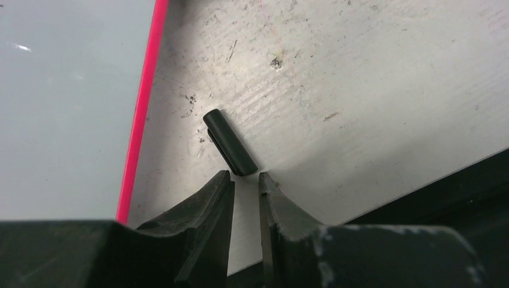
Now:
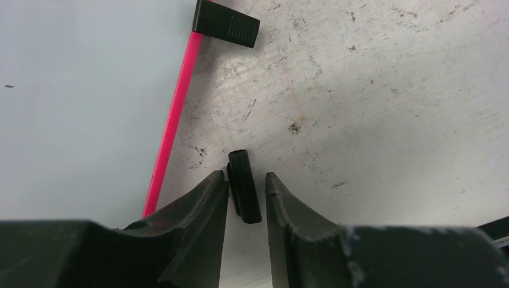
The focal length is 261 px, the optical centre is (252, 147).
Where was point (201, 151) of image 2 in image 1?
[191, 99]
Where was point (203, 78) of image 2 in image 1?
[187, 29]
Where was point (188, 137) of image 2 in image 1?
[178, 87]
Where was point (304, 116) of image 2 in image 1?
[284, 49]
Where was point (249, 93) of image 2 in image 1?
[230, 35]
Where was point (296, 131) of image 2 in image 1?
[279, 66]
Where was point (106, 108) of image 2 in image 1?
[86, 35]
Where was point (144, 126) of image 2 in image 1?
[124, 56]
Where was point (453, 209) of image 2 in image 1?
[469, 130]
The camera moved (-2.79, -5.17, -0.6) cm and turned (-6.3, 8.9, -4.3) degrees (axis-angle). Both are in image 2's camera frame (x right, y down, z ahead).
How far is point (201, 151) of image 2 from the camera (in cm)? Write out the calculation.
In image 1: (191, 99)
Lens distortion: small
Corrected for the turn = (191, 99) rotated by (6.3, -8.9, 4.3) degrees = (149, 59)
Parallax in y = 59 - 151 = -92 px
Pixels from centre = 59 - 147 = -88 px
Depth = (focal length * move down - pixels from centre * move ahead) / parallax = (261 * (-5.17) - (-88) * (-0.6)) / (-92) = (-1349.37 - 52.8) / (-92) = -1402.17 / (-92) = 15.2 cm
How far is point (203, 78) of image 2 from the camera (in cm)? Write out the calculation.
In image 1: (187, 29)
Lens distortion: small
Corrected for the turn = (187, 29) rotated by (6.3, -8.9, 4.3) degrees = (148, -22)
Parallax in y = -22 - 78 = -100 px
Pixels from centre = -22 - 147 = -169 px
Depth = (focal length * move down - pixels from centre * move ahead) / parallax = (261 * (-5.17) - (-169) * (-0.6)) / (-100) = (-1349.37 - 101.4) / (-100) = -1450.77 / (-100) = 14.5 cm
